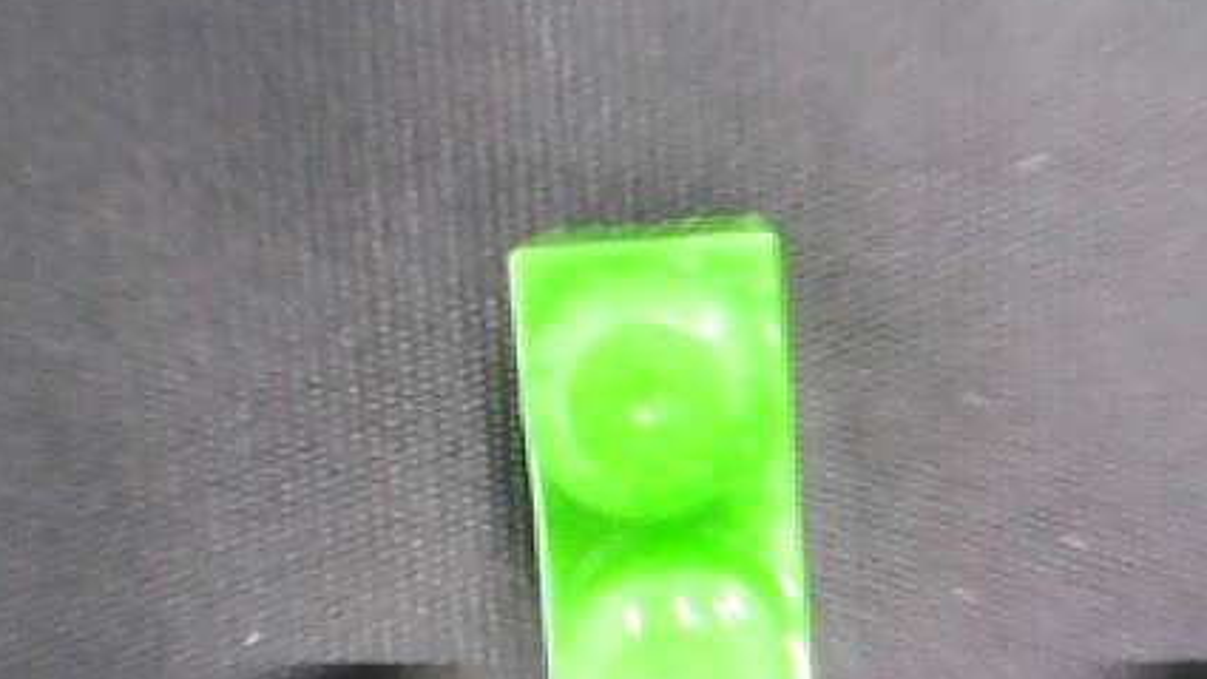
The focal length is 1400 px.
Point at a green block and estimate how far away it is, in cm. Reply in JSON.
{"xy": [648, 330], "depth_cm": 15.1}
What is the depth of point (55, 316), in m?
0.195
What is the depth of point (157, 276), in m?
0.195
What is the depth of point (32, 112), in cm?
19.0
